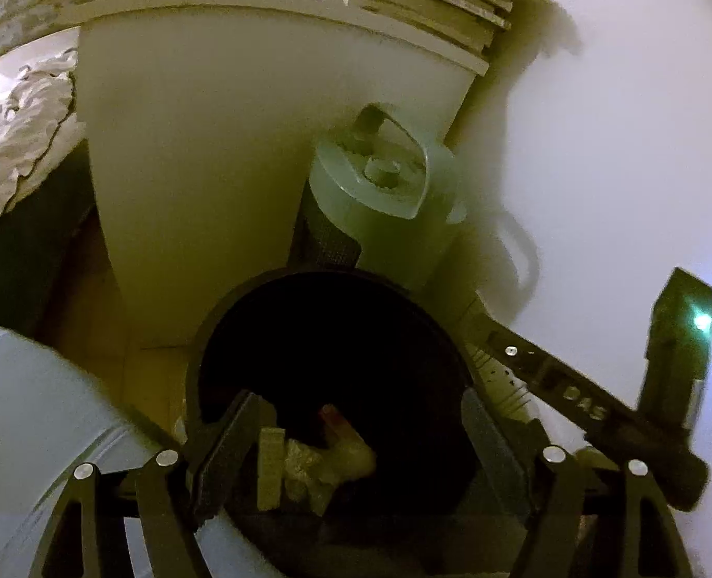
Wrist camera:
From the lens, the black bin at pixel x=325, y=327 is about 38.6 centimetres away.
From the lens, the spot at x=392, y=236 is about 32.6 centimetres away.
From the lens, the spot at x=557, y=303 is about 35.3 centimetres away.
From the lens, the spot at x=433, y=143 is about 29.9 centimetres away.
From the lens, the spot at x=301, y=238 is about 43.8 centimetres away.
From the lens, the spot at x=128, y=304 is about 55.8 centimetres away.
